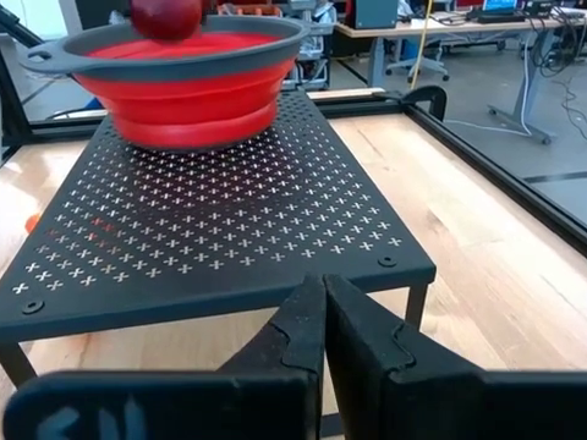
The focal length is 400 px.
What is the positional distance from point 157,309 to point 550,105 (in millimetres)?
4005

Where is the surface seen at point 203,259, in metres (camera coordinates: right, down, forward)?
(-0.047, 0.021, 0.204)

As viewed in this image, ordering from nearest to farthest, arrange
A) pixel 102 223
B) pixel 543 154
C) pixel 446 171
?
pixel 102 223, pixel 446 171, pixel 543 154

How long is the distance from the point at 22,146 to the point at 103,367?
0.566m

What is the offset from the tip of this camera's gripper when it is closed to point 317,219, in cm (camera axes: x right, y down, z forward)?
(0.7, -1.9, 12.4)

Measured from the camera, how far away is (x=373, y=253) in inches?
8.08

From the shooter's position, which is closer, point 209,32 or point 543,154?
point 209,32

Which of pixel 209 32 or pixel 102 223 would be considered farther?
pixel 209 32

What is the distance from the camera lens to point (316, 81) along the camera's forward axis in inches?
92.21

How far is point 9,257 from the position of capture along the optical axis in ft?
1.386

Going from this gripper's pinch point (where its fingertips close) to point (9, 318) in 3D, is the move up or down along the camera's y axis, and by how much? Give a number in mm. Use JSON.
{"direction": "down", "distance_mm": 26}

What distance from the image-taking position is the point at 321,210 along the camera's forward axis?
241mm

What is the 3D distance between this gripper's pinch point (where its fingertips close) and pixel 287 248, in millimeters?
102

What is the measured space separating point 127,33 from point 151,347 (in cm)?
29.1

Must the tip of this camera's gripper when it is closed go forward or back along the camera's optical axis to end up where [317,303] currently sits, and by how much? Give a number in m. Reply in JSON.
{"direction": "back", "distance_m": 0.026}

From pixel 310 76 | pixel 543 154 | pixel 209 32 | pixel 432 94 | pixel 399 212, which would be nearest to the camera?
pixel 209 32

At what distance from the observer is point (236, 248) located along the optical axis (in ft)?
0.694

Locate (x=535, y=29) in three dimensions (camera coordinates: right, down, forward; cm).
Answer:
(141.5, -111.6, 233.1)

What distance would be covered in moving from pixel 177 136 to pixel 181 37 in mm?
69

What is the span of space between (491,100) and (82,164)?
385.5 cm

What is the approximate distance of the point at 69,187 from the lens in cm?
26.8

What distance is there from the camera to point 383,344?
6.5 centimetres

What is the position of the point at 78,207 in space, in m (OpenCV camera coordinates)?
(-0.138, -0.008, 0.248)

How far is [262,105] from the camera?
30.1 cm

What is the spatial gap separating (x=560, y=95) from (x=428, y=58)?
4.550ft

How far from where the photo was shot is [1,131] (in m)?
0.663

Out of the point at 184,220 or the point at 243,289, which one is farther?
the point at 184,220
